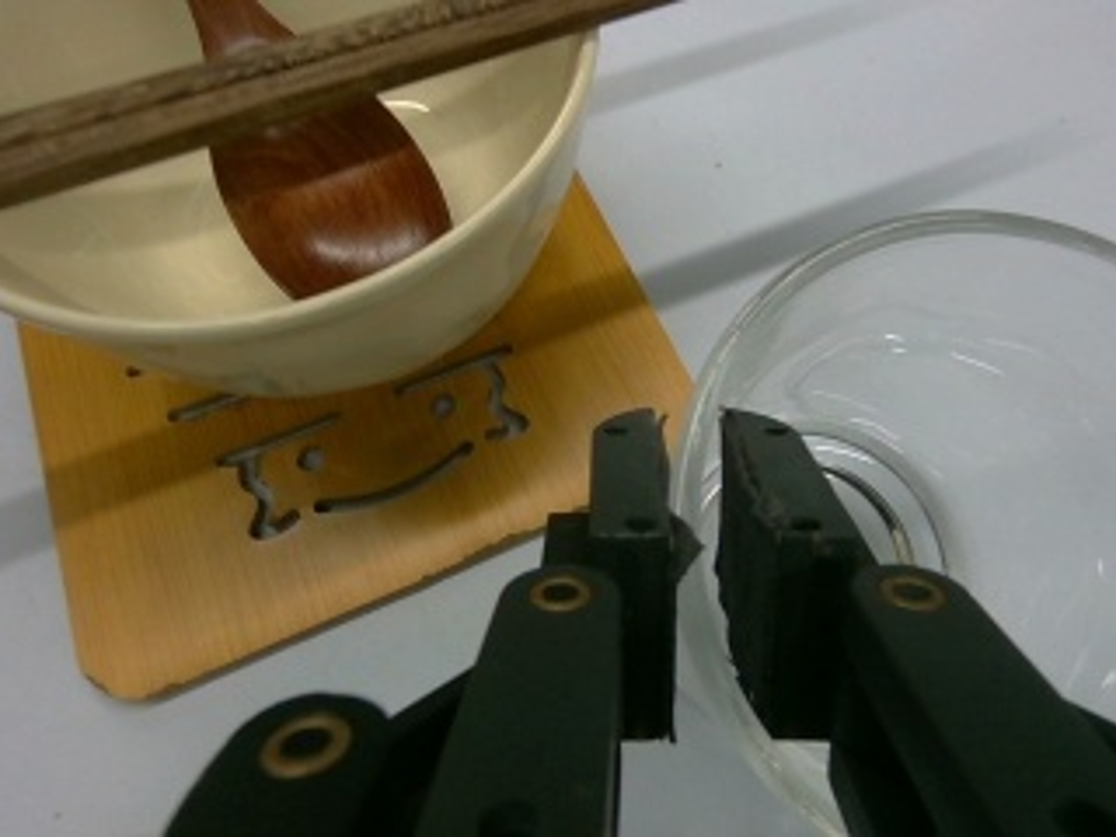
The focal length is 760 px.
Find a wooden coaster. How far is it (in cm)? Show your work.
Pixel: (256, 514)
Edges: (54, 521), (674, 357)
Span in pixels = √((674 - 54)² + (521 - 357)²) = 641 px
Physical span ≈ 14.1 cm
Depth = focal length × physical span / span in pixels = 760 × 14.1 / 641 = 16.7 cm
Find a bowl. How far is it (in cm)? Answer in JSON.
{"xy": [116, 263], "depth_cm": 15.8}
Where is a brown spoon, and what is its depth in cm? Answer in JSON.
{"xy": [326, 183], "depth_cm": 15.6}
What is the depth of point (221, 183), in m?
0.155
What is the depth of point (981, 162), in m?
0.209
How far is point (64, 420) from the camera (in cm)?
17.2
